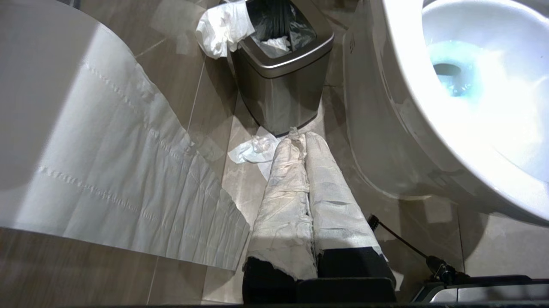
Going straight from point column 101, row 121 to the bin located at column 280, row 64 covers 42.4 centimetres.
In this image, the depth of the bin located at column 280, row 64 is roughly 52.5 centimetres.
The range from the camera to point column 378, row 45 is 45.1 centimetres.
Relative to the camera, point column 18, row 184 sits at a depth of 11.0 centimetres.
